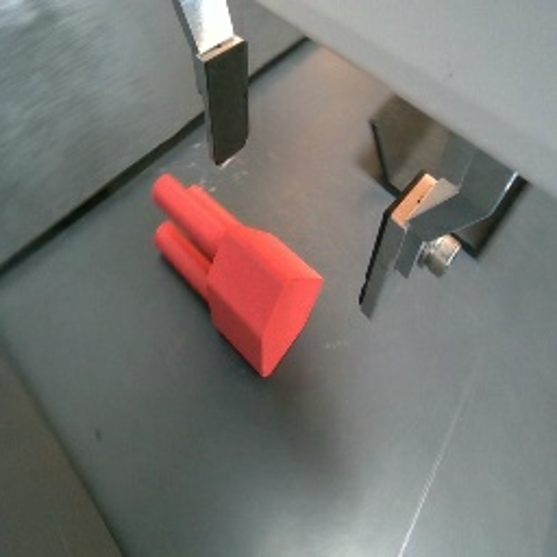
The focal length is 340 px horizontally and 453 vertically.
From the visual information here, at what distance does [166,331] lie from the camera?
207 millimetres

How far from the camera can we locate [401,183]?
0.879 feet

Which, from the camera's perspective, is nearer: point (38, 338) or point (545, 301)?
point (38, 338)

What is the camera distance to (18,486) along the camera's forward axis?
0.143 meters

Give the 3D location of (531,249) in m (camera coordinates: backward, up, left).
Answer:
(-0.256, 0.018, -0.198)

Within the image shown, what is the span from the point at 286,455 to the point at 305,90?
25.3 centimetres

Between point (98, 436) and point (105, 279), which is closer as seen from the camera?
point (98, 436)

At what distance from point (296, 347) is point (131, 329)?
3.96 inches

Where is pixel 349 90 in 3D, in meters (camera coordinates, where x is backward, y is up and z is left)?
(-0.331, 0.139, -0.075)

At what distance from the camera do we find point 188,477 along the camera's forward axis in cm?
17.3

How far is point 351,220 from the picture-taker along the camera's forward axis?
256 millimetres

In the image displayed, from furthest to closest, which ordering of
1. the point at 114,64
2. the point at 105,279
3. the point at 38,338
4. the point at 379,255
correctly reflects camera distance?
1. the point at 114,64
2. the point at 105,279
3. the point at 38,338
4. the point at 379,255

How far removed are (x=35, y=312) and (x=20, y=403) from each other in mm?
52

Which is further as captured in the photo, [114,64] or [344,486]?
[114,64]

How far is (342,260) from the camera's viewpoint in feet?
0.787

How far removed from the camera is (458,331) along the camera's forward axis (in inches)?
8.69

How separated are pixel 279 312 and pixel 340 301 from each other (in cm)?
7.1

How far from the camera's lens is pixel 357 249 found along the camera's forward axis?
0.804ft

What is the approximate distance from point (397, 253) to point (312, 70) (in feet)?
0.917

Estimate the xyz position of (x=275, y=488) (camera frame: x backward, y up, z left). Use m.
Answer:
(-0.173, -0.080, -0.002)

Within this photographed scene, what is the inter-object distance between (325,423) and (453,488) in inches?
2.81

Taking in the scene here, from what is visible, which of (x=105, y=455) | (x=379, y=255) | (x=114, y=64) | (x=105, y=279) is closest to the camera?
(x=379, y=255)

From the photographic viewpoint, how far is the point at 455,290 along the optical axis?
0.235 metres
